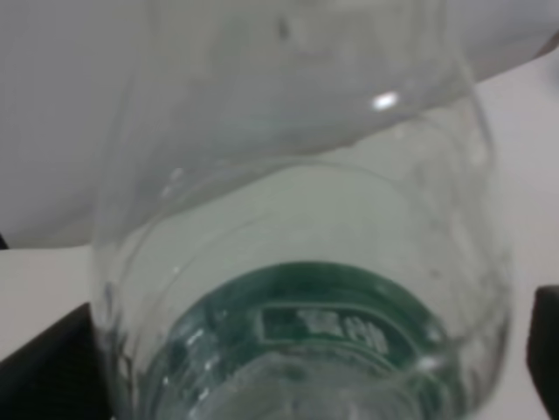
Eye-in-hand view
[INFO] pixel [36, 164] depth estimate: 22.4 cm
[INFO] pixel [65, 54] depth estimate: 20.3 cm
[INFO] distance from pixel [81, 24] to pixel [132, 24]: 2.0 cm
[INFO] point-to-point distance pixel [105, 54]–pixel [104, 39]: 0.6 cm
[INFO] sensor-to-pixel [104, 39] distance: 20.9 cm
